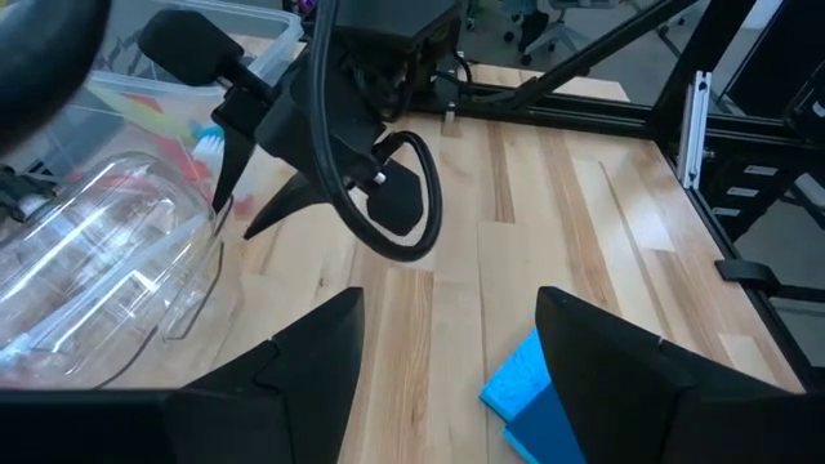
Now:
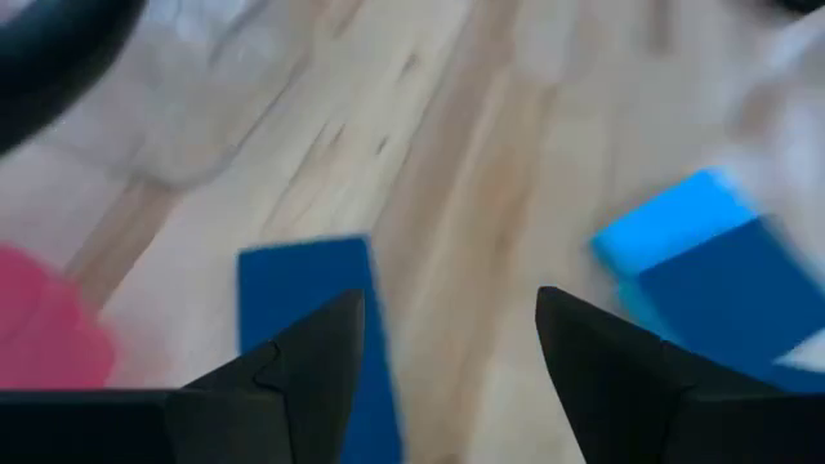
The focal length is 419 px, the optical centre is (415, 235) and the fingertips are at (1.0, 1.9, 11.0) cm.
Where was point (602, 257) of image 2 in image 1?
[489, 408]
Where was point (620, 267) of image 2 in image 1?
[502, 414]
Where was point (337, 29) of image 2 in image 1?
[261, 267]
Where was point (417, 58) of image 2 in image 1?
[326, 277]
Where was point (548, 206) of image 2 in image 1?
[443, 374]
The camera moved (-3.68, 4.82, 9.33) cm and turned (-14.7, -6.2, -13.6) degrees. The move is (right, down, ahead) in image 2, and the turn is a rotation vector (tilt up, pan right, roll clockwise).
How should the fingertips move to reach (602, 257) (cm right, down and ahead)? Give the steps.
Match in image 1: (489, 408)
Lens distortion: small
Corrected for the turn = (489, 408) rotated by (14.7, 6.2, 13.6) degrees = (501, 312)
Shift in x = 501 - 602 = -101 px
Pixels from centre = 501 - 415 = 86 px
Depth = (focal length · move right - pixels from centre · move ahead) / shift = (419 · (-3.68) - 86 · 9.33) / (-101) = (-1541.92 - 802.38) / (-101) = -2344.3 / (-101) = 23.2 cm
Right of the camera = (x - centre x) · depth / focal length = (602 - 415) · 23.2 / 419 = 10.4 cm
Down from the camera = (y - centre y) · depth / focal length = (257 - 235) · 23.2 / 419 = 1.2 cm
Offset = (right, down, depth) - fingertips = (10.4, 1.2, 23.2) - (1.0, 1.9, 11.0) = (9.4, -0.7, 12.2) cm
Would closing now pinch that exact spot? no
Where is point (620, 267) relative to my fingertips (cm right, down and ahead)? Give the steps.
Match in image 1: (502, 414)
Lens distortion: small
Corrected for the turn = (502, 414) rotated by (14.7, 6.2, 13.6) degrees = (511, 320)
Shift in x = 511 - 620 = -109 px
Pixels from centre = 511 - 415 = 96 px
Depth = (focal length · move right - pixels from centre · move ahead) / shift = (419 · (-3.68) - 96 · 9.33) / (-109) = (-1541.92 - 895.68) / (-109) = -2437.6 / (-109) = 22.4 cm
Right of the camera = (x - centre x) · depth / focal length = (620 - 415) · 22.4 / 419 = 11.0 cm
Down from the camera = (y - centre y) · depth / focal length = (267 - 235) · 22.4 / 419 = 1.7 cm
Offset = (right, down, depth) - fingertips = (11.0, 1.7, 22.4) - (1.0, 1.9, 11.0) = (10.0, -0.2, 11.4) cm
Would closing now pinch that exact spot? no
